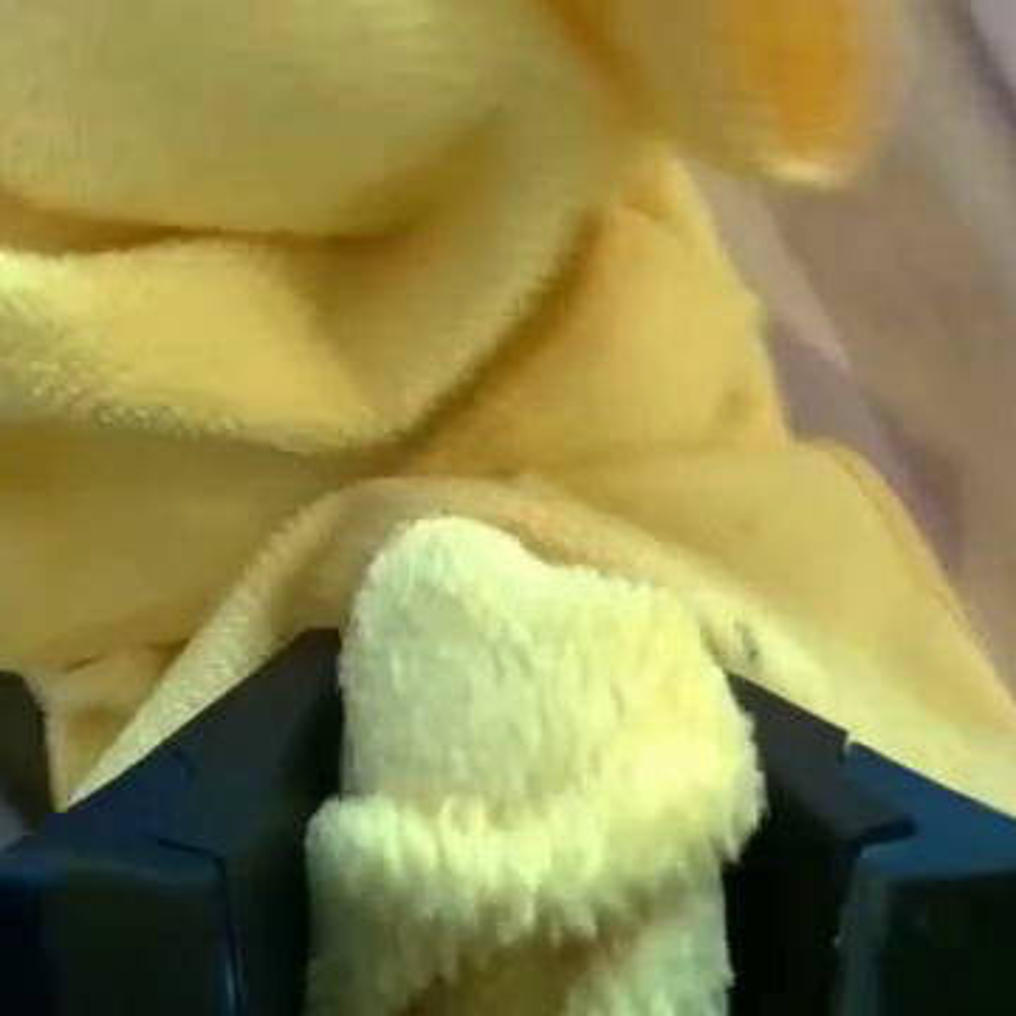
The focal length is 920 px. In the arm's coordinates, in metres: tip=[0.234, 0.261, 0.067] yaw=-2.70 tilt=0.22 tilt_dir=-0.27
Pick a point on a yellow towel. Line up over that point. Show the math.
Yellow towel: pixel (512, 749)
Going straight down, the gripper lands at: (484, 666)
Offset right in the image ≈ 0.005 m
Offset up in the image ≈ 0.008 m (measured in the arm's xy plane; from this camera angle, the point appears below the landing spot)
Image right, in the arm's axes = (cos(yaw), sin(yaw)) = (cos(-2.70), sin(-2.70)) = (-0.904, -0.427)
Image up, in the arm's axes = (-sin(yaw), cos(yaw)) = (0.427, -0.904)
Move = offset right × image right + offset up × image up = 0.005 × (-0.904, -0.427) + 0.008 × (0.427, -0.904) = (-0.001, -0.009) m
Goal = tip + move = (0.234, 0.261) + (-0.001, -0.009) = (0.233, 0.252) m
Length of the move = √((-0.001)² + (-0.009)²) = 0.009 m
Lined up before moving (within 0.02 m)? 0.009 < 0.02, so yes
